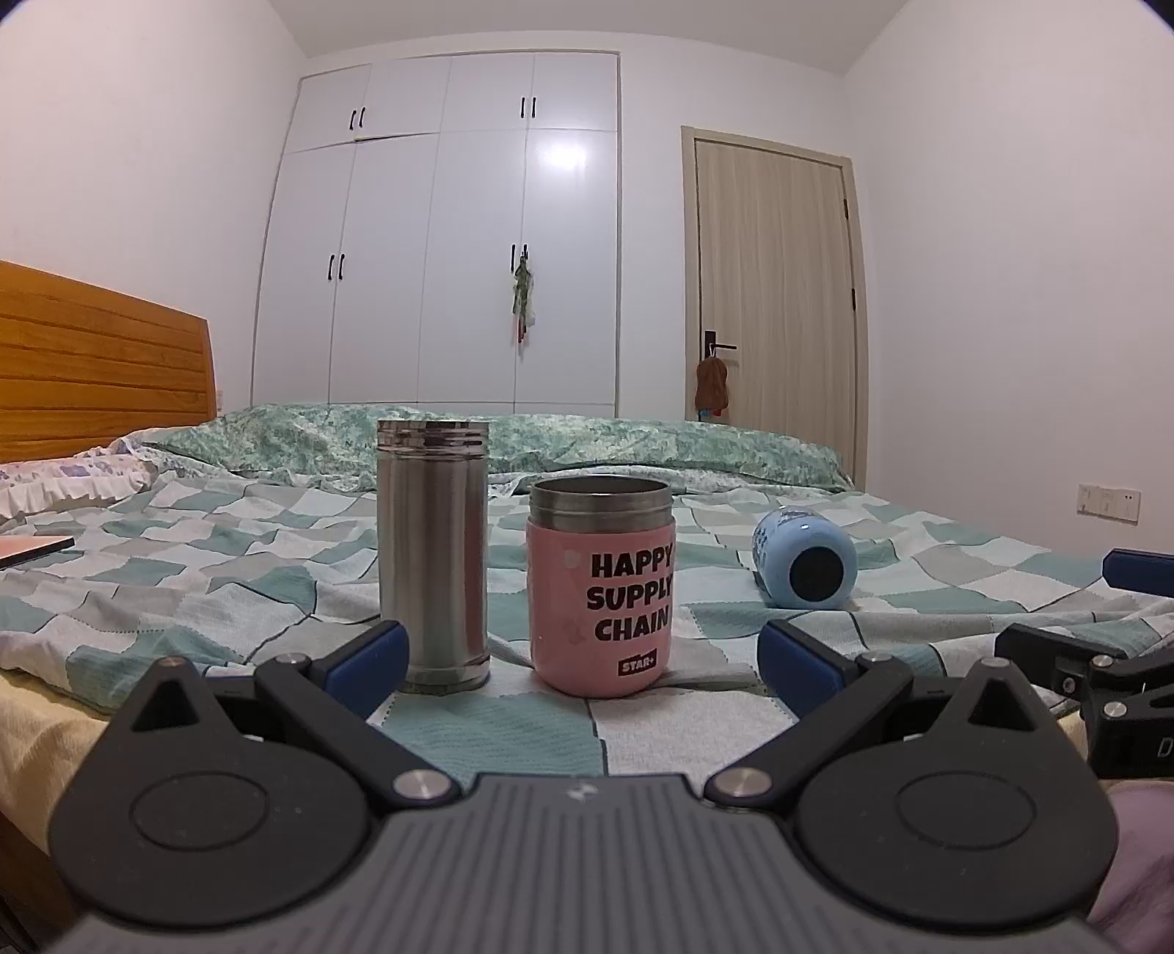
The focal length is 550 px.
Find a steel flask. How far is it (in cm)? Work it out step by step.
Position in the image: (434, 555)
Edges: (377, 556), (487, 556)
Size in the image = 487 - 377 = 110 px
Actual size ≈ 5.9 cm
Depth = focal length * actual size / size in the image = 550 * 5.9 / 110 = 29.5 cm
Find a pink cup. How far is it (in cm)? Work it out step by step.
Position in the image: (600, 584)
Edges: (528, 588), (673, 588)
Size in the image = 673 - 528 = 145 px
Actual size ≈ 7.7 cm
Depth = focal length * actual size / size in the image = 550 * 7.7 / 145 = 29.2 cm
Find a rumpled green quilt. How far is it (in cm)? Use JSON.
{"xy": [624, 441], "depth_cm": 119.0}
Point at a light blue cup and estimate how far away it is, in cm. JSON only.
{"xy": [806, 560], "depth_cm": 41.1}
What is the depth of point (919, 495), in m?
2.052
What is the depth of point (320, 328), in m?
2.252
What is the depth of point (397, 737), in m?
0.218
